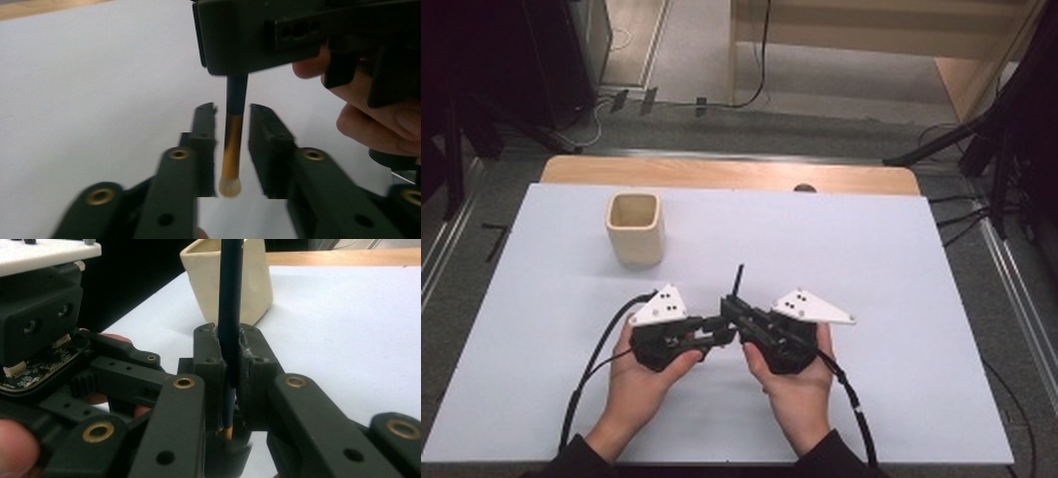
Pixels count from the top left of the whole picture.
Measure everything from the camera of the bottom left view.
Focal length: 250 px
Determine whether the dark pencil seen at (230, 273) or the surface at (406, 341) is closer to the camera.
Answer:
The dark pencil seen at (230, 273)
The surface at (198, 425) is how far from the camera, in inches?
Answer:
2.2 in
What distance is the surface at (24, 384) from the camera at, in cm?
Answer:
10.5 cm
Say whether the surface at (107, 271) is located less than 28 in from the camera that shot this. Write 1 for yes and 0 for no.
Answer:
0
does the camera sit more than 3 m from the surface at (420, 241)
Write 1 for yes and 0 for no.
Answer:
0
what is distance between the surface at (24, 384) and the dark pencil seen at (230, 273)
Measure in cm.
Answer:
9.8 cm
